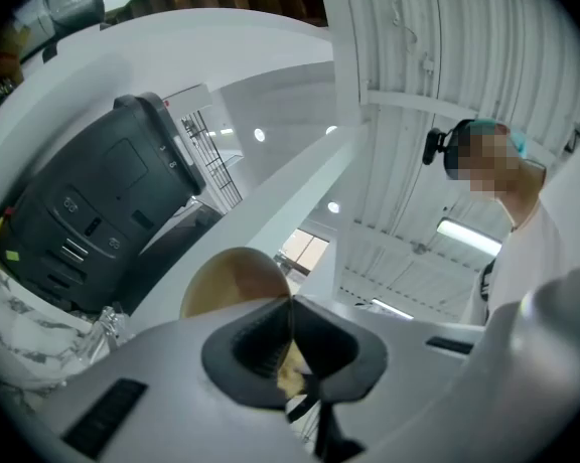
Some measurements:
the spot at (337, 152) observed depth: 88 centimetres
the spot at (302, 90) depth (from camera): 198 centimetres
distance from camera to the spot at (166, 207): 56 centimetres
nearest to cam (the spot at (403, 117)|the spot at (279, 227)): The spot at (279, 227)
